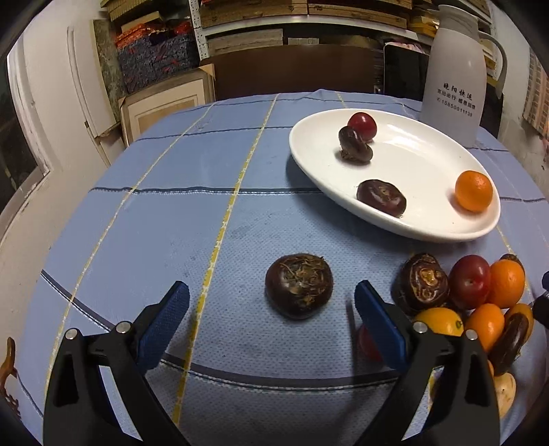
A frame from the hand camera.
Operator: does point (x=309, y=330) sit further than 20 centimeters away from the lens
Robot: no
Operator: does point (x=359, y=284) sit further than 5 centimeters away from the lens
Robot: yes
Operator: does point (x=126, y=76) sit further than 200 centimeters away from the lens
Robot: no
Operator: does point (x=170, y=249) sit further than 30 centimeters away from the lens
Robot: no
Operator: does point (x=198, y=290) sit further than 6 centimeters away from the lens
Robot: yes
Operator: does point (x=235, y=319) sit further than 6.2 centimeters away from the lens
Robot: yes
